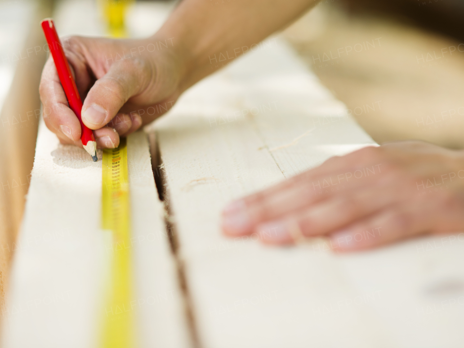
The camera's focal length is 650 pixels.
The physical width of the red pencil at (68, 83) comes out to 9 mm.
In the real world, the longest dimension of the red pencil at (68, 83) is about 100 mm.
Along the camera's viewing axis, the red pencil at (68, 83) is 438 mm out.
